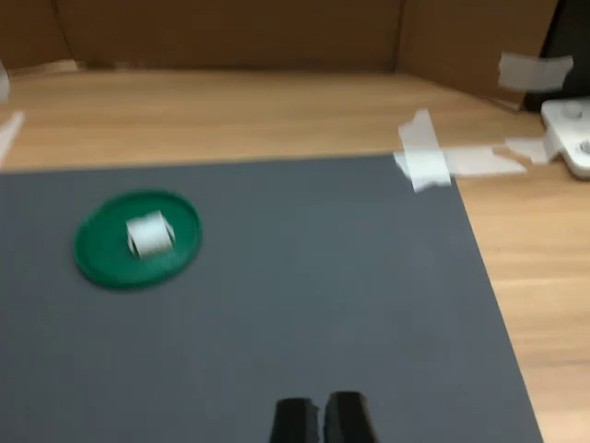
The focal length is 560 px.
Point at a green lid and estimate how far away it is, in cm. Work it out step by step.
Pixel: (105, 258)
Endpoints: (75, 254), (200, 223)
Span in pixels = sqrt((200 - 75)**2 + (254 - 223)**2) = 129 px
Actual span ~ 8.7 cm
Depth = focal length * actual span / span in pixels = 560 * 8.7 / 129 = 37.8 cm
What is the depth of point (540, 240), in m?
0.405
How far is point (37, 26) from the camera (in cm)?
52.1
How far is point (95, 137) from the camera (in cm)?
48.8
